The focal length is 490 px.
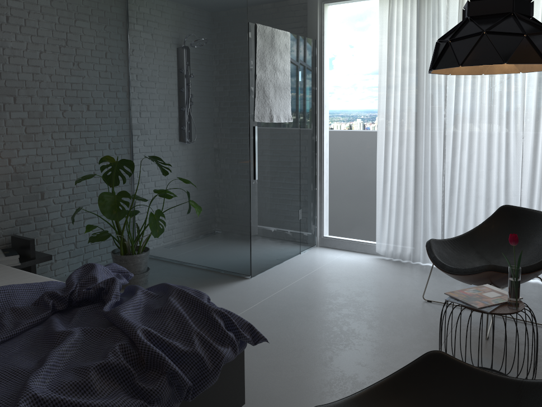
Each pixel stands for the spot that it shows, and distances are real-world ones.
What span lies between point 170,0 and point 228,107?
1.13 metres

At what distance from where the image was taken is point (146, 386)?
1664 millimetres

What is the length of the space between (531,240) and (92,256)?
11.7 ft

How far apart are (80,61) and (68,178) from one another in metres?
1.01

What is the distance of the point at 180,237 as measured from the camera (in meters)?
4.58

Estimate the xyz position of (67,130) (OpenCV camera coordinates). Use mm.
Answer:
(-1728, -617, 4156)

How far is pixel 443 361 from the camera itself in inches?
75.3

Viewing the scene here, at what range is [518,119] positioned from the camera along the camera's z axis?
393 centimetres

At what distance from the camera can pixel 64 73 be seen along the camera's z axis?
13.4ft

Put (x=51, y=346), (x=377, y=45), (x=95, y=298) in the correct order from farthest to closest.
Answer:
(x=377, y=45), (x=95, y=298), (x=51, y=346)

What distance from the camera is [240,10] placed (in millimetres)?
3850

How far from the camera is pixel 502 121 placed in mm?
3992

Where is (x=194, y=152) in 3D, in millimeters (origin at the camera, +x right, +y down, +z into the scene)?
(-671, -449, 4335)

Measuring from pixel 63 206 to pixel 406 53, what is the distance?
3.27 metres

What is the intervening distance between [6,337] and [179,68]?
9.51 ft

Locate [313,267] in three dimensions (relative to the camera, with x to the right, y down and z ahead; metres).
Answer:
(0.38, 0.57, 4.47)

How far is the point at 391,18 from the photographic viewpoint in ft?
14.1

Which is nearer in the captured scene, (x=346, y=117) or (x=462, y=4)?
(x=462, y=4)

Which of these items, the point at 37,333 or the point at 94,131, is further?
the point at 94,131

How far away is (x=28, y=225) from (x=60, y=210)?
0.29 meters

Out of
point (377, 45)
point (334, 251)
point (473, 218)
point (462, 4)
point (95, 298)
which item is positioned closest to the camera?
point (95, 298)

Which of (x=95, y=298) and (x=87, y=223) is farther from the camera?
(x=87, y=223)

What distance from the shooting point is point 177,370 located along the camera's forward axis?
173 centimetres
